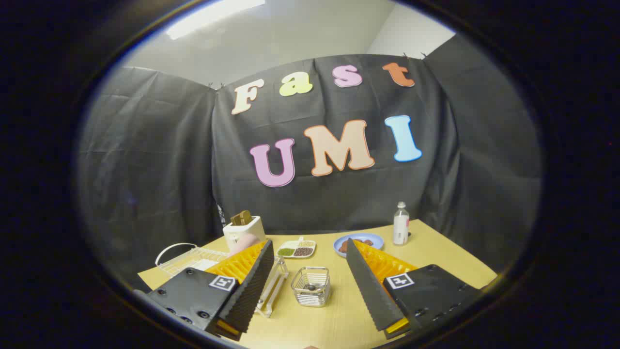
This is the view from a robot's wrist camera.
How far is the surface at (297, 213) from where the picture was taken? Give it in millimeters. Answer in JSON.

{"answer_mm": 920}

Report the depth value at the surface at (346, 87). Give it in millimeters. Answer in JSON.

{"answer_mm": 796}

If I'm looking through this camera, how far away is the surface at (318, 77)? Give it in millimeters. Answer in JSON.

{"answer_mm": 818}

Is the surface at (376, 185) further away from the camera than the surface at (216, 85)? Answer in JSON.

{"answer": false}

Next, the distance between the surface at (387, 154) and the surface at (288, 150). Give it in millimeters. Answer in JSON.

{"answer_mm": 559}

